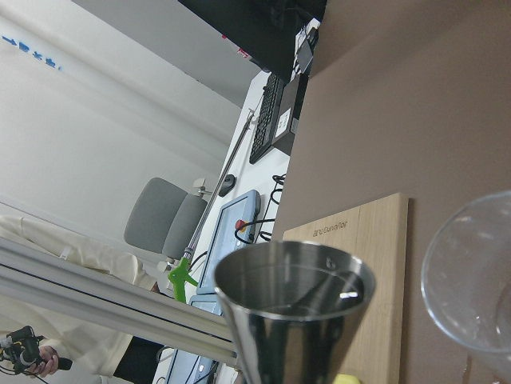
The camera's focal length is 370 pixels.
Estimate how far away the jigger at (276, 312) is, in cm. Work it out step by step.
True size ≈ 6.8 cm
Edges: (223, 312), (363, 312)
Apparent size = 363 − 223 = 140 px
Depth = focal length × true size / apparent size = 370 × 6.8 / 140 = 18.0 cm
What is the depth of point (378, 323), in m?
0.391
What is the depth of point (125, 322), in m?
0.505
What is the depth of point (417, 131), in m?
0.495
